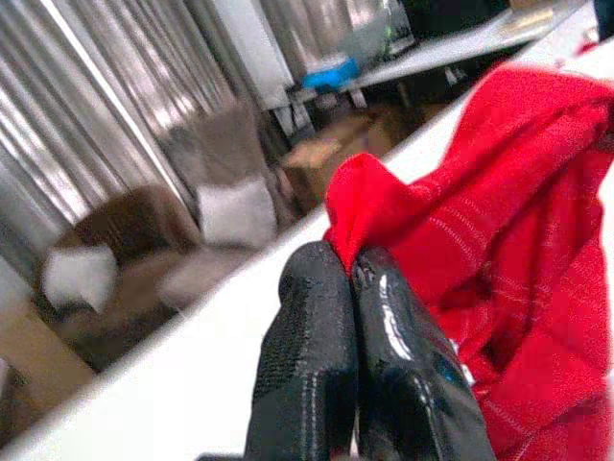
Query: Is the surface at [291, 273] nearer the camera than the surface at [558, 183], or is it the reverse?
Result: The surface at [291, 273] is closer to the camera.
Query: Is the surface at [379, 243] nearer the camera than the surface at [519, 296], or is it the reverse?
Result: The surface at [379, 243] is closer to the camera.
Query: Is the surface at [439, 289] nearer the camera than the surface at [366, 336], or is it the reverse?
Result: The surface at [366, 336] is closer to the camera.
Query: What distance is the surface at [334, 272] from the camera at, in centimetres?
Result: It's roughly 7.6 cm from the lens.
